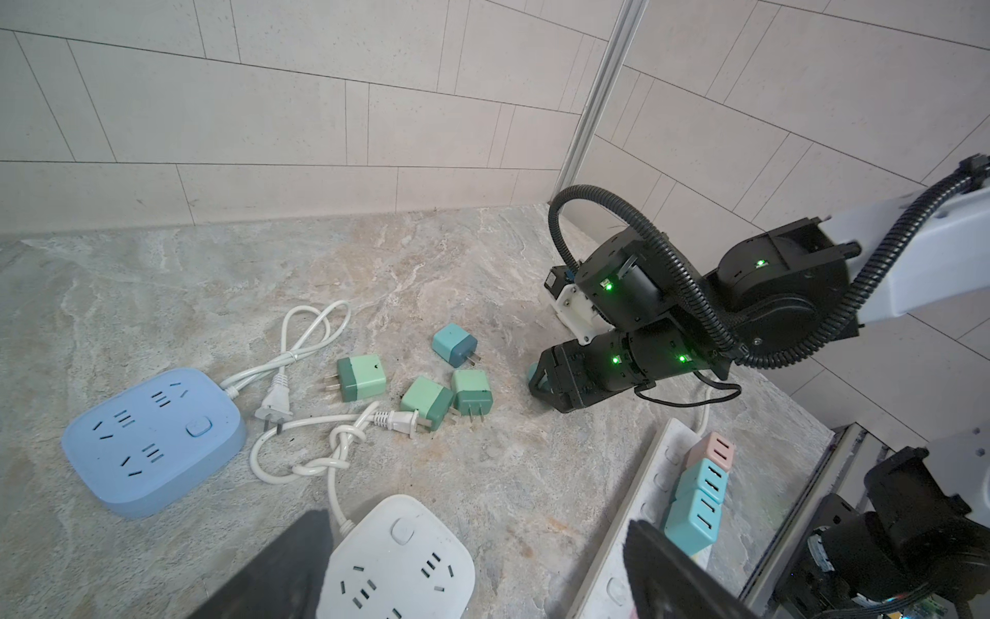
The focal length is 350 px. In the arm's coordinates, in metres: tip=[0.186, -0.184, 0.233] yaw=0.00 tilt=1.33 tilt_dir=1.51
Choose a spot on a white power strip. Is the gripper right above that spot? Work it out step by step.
White power strip: pixel (603, 598)
Going straight down, the gripper lands: below the image
Gap right in the image ~ 0.155 m
Gap up in the image ~ 0.038 m
Image right, in the arm's axes = (cos(yaw), sin(yaw)) = (cos(0.00), sin(0.00)) = (1.000, 0.000)
Image up, in the arm's axes = (-sin(yaw), cos(yaw)) = (0.000, 1.000)
Move = gap right * image right + gap up * image up = 0.155 * (1.000, 0.000) + 0.038 * (0.000, 1.000) = (0.155, 0.038) m
Goal = tip + move = (0.186, -0.184) + (0.155, 0.038) = (0.341, -0.146) m
Distance to move = sqrt(0.155**2 + 0.038**2) = 0.160 m
Lined up (within 0.02 m)? 0.160 >= 0.02, so no
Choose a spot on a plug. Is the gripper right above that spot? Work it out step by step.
Plug: pixel (455, 344)
Going straight down, the gripper lands: below the image
Gap right in the image ~ 0.023 m
Gap up in the image ~ 0.280 m
Image right, in the arm's axes = (cos(yaw), sin(yaw)) = (cos(0.00), sin(0.00)) = (1.000, 0.000)
Image up, in the arm's axes = (-sin(yaw), cos(yaw)) = (0.000, 1.000)
Move = gap right * image right + gap up * image up = 0.023 * (1.000, 0.000) + 0.280 * (0.000, 1.000) = (0.023, 0.280) m
Goal = tip + move = (0.186, -0.184) + (0.023, 0.280) = (0.209, 0.096) m
Distance to move = sqrt(0.023**2 + 0.280**2) = 0.281 m
Lined up (within 0.02 m)? 0.281 >= 0.02, so no
